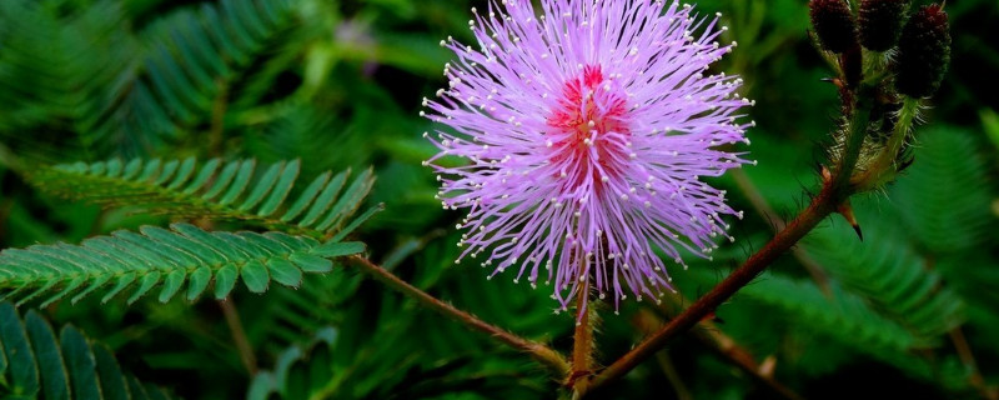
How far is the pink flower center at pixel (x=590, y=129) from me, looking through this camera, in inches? 3.5
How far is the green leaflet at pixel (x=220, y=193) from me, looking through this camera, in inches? 3.8
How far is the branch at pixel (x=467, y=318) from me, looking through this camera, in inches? 3.4
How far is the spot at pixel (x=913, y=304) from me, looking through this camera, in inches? 4.6
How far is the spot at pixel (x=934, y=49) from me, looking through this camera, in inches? 2.9
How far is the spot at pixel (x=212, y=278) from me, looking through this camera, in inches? 3.2
